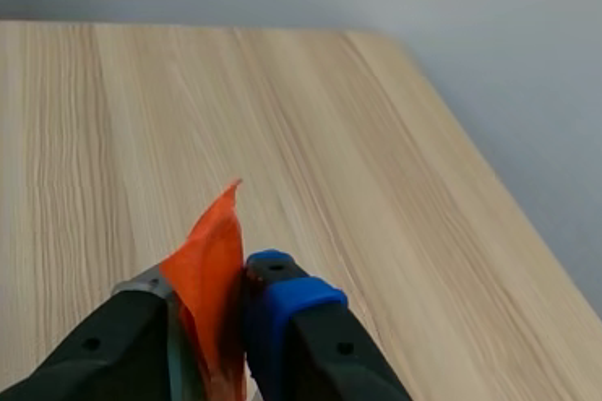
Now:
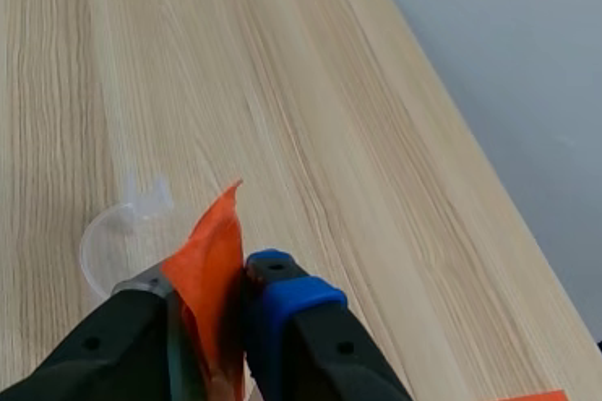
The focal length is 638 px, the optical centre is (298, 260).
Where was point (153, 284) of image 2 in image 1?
on the gripper
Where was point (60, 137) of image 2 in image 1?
[85, 255]
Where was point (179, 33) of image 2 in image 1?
[203, 128]
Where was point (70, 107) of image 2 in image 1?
[94, 221]
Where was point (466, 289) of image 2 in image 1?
[536, 392]
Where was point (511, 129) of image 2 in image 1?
[554, 190]
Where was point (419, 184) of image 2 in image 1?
[470, 272]
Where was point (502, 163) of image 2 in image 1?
[546, 225]
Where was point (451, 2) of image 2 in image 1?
[481, 67]
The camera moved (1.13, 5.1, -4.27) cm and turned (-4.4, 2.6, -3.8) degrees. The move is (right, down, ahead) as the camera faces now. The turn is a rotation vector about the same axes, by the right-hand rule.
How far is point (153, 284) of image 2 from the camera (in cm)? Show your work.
Match in image 1: it moves with the camera, so can't triangulate
Depth by eye ≈ 11.0 cm
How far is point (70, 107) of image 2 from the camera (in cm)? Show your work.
Match in image 1: (94, 221)
Lens distortion: small
Without the rotation = (94, 221) rotated by (4.4, -2.6, 3.8) degrees = (64, 156)
Parallax in y = 156 - 107 = 49 px
Pixels from centre = 156 - 260 = -104 px
Depth = (focal length * move down - pixels from centre * move ahead) / parallax = (638 * 5.1 - (-104) * (-4.27)) / 49 = (3253.8 - 444.08) / 49 = 2809.72 / 49 = 57.3 cm
